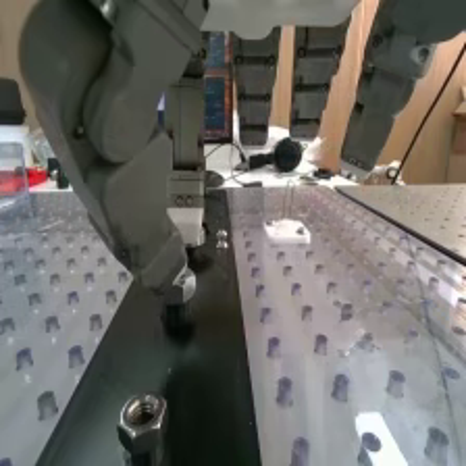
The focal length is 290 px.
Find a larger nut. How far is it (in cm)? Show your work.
Pixel: (142, 419)
Opposite edges: (120, 421), (165, 428)
Apparent size = sqrt((165 - 120)**2 + (428 - 421)**2) = 46 px
Real size ~ 1.3 cm
Distance = focal length * real size / apparent size = 290 * 1.3 / 46 = 8.2 cm
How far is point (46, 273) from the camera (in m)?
0.21
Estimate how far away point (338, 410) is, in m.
0.11
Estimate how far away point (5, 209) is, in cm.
38.1
